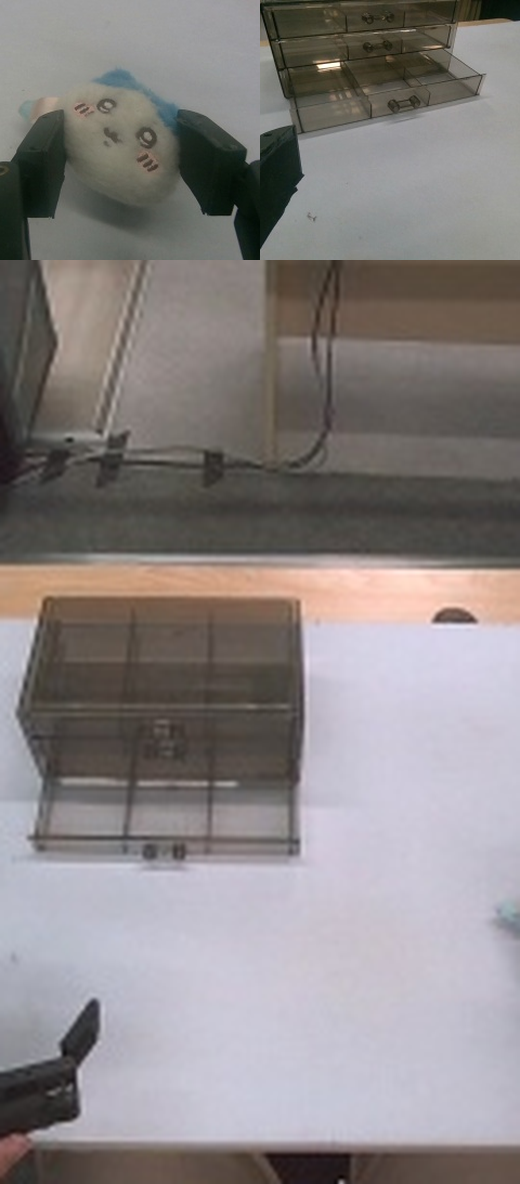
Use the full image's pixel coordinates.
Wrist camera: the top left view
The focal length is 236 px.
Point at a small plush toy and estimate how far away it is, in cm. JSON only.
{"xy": [120, 147], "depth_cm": 9.1}
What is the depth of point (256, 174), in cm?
6.6
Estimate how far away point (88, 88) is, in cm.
10.0
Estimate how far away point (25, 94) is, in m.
0.151
